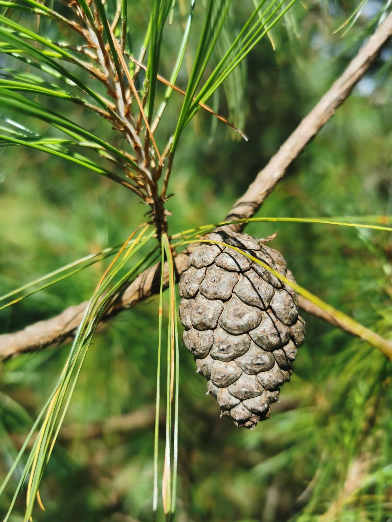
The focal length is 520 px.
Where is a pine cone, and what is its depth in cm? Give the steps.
Position in the image: (240, 324)
Endpoints: (225, 232), (254, 426)
Span in the image = sqrt((254 - 225)**2 + (426 - 232)**2) = 196 px
Actual span ~ 7.3 cm
Depth = focal length * actual span / span in the image = 520 * 7.3 / 196 = 19.4 cm
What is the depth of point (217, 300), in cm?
19.5
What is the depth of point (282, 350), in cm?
19.4
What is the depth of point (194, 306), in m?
0.197
